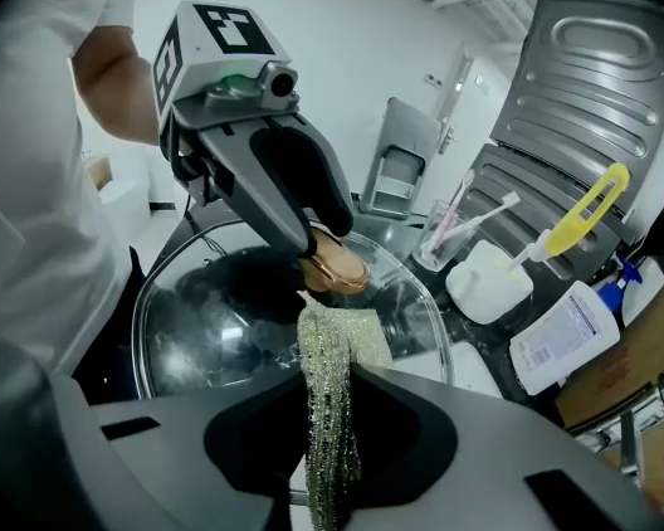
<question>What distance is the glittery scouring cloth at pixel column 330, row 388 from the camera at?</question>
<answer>0.079 m</answer>
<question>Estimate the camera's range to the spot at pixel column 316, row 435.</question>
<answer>0.069 m</answer>
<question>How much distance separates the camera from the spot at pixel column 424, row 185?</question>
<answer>2.066 m</answer>
